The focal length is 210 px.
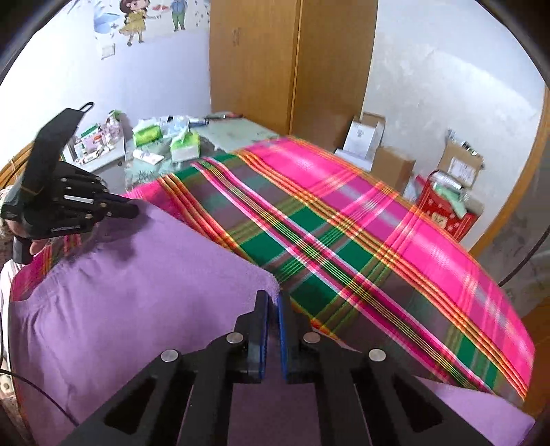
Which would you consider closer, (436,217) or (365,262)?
(365,262)

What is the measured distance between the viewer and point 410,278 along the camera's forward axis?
218 millimetres

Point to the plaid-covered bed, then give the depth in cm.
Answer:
(361,233), 26.2 cm

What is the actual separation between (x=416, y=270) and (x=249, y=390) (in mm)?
239

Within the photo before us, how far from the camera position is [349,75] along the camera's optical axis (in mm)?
749

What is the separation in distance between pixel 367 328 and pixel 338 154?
1104mm

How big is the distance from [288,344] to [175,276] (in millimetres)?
141

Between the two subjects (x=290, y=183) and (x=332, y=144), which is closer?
(x=290, y=183)

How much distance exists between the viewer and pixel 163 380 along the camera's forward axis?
0.05 m

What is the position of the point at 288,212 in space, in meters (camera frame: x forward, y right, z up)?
(0.280, 0.021, 0.038)

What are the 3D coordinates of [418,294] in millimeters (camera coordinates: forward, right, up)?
(204, 175, -64)

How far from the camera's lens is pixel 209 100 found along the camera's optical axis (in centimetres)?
120.1

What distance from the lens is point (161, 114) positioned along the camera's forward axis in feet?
3.49

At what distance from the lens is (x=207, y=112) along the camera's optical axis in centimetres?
125.6

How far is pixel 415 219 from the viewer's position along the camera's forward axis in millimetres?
290

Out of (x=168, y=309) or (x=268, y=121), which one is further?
(x=268, y=121)

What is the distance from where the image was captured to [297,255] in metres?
0.23

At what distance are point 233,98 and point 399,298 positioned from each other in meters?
1.21
